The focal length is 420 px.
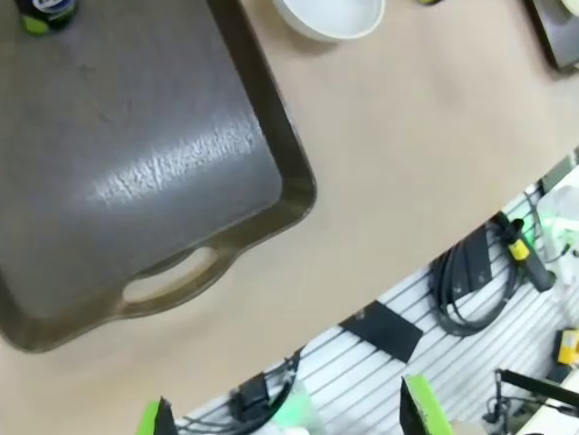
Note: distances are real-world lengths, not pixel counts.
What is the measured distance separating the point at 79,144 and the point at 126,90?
5.9 cm

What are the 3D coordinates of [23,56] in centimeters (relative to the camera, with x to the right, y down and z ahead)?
(-21.0, -13.3, 27.5)

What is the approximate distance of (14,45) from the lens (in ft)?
0.886

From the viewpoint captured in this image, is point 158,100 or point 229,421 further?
point 229,421

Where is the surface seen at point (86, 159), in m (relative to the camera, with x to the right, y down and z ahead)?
(-0.158, -0.047, 0.302)

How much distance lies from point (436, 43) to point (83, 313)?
1.551ft

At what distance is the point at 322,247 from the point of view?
0.409 metres

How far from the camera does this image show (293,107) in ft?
1.268

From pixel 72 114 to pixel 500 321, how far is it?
79.3 cm

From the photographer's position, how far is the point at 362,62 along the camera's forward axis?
418 mm

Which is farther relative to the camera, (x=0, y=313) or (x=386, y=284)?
(x=386, y=284)

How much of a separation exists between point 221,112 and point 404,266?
248 millimetres

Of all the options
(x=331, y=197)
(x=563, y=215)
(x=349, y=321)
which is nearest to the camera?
(x=331, y=197)

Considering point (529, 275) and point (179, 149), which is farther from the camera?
point (529, 275)

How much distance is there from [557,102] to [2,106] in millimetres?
737

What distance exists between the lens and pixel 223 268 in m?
0.331

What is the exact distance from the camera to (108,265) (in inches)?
12.34

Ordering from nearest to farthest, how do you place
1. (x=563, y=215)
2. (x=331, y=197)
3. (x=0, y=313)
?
(x=0, y=313), (x=331, y=197), (x=563, y=215)

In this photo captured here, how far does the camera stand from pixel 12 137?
0.898ft

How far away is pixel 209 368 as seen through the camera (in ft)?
1.170

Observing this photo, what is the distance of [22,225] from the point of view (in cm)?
27.8

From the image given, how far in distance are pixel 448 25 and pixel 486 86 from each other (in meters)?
0.096

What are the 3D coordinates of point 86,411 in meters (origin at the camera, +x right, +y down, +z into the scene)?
(-0.167, 0.161, 0.297)
